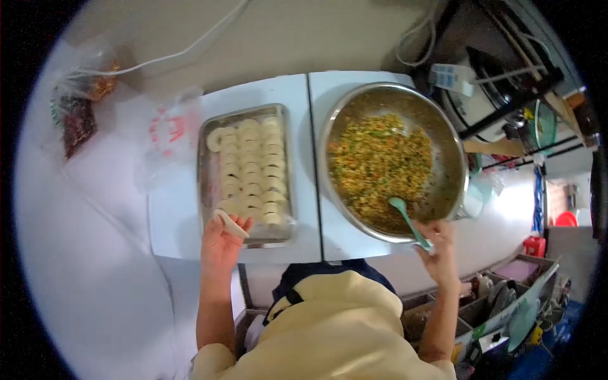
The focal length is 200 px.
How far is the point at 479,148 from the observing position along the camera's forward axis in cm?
41.3

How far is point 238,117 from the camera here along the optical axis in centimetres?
46.6

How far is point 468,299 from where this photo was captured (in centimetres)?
98.2

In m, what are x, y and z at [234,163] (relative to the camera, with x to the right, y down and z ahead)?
(-0.195, -0.085, 0.479)

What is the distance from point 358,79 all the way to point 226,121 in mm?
397

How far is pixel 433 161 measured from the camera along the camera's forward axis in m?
0.44

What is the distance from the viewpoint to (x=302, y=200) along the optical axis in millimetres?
489

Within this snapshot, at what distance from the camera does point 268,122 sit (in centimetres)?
47.0

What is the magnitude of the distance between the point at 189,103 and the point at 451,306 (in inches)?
34.51

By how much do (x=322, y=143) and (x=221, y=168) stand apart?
286mm

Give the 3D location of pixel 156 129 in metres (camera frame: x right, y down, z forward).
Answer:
(-0.499, -0.218, 0.458)

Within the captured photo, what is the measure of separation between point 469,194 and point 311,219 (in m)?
1.27

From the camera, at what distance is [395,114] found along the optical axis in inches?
17.87

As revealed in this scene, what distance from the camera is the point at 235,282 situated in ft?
3.93

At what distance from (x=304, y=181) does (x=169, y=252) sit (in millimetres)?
539

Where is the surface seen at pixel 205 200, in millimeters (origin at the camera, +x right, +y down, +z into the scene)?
(-285, 12, 482)

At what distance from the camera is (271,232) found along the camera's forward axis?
0.47 m
